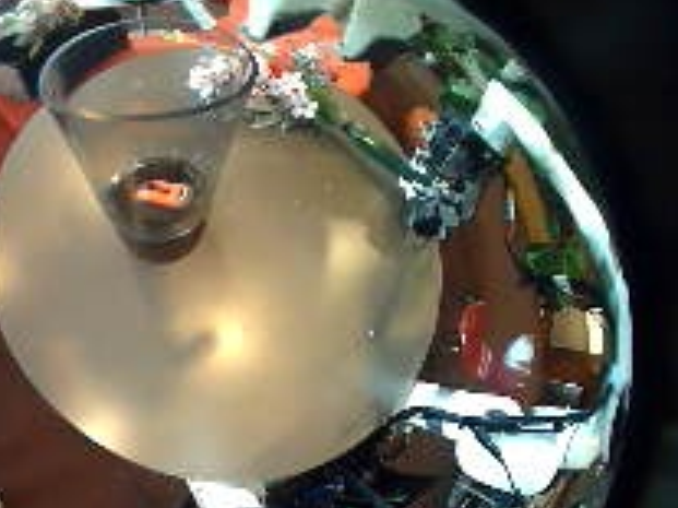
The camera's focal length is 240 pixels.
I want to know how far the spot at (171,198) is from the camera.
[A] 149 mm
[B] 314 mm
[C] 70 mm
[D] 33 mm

[A]

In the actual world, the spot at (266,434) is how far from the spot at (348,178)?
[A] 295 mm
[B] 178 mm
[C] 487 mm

[C]

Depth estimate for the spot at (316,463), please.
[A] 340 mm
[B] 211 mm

[A]

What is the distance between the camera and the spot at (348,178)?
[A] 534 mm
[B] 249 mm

[A]

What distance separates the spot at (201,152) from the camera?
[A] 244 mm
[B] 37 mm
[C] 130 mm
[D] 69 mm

[C]

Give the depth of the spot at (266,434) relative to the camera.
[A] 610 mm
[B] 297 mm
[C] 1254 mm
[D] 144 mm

[B]

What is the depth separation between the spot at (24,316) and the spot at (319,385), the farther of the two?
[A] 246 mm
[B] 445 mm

[A]

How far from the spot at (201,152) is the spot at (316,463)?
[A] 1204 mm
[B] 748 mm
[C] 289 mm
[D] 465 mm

[D]

